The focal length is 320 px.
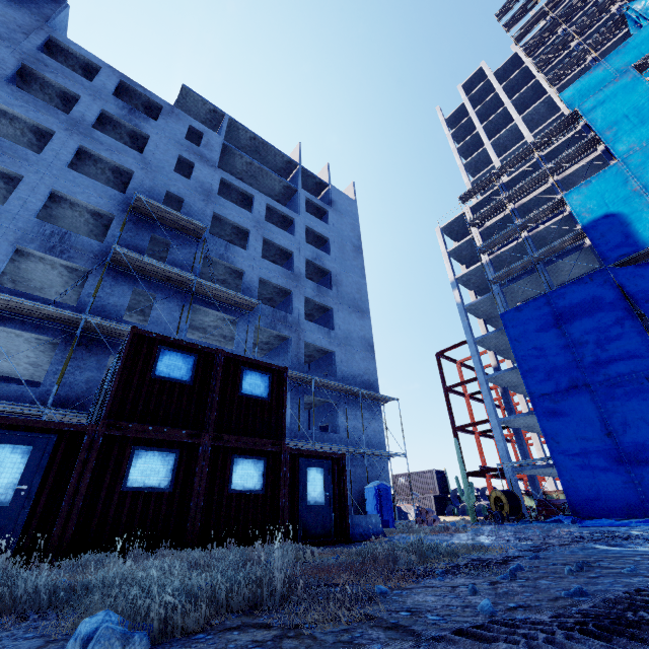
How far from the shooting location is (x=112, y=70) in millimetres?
22766

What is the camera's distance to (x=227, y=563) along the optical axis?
439 centimetres

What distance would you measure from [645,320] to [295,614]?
30.2 metres

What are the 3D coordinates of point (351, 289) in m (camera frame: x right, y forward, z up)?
(2.47, 29.88, 3.22)

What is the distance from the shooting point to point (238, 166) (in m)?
29.4

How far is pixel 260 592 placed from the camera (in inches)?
118

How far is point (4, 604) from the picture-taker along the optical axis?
9.93ft

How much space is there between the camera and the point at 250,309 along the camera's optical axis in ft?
68.3

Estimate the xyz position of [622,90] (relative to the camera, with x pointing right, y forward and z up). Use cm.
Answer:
(2446, 2667, 1921)

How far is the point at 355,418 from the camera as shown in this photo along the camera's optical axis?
76.7ft

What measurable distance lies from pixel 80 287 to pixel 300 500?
56.5 ft

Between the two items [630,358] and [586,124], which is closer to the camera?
[630,358]

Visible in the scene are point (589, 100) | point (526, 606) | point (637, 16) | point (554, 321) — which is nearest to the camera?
point (526, 606)

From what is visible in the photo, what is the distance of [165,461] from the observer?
783 centimetres

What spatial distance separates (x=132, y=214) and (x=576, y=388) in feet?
103

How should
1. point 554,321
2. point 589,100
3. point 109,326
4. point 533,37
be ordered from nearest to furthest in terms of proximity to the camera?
1. point 109,326
2. point 554,321
3. point 589,100
4. point 533,37

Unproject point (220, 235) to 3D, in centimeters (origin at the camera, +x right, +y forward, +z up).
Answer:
(-827, 2581, 706)

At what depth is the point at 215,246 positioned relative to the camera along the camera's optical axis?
21922 mm

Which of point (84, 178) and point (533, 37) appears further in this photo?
point (533, 37)

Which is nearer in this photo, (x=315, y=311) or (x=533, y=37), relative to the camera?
(x=315, y=311)

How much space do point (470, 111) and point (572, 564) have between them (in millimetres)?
58710

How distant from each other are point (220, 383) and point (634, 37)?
48961 millimetres

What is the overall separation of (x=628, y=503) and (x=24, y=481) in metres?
28.3
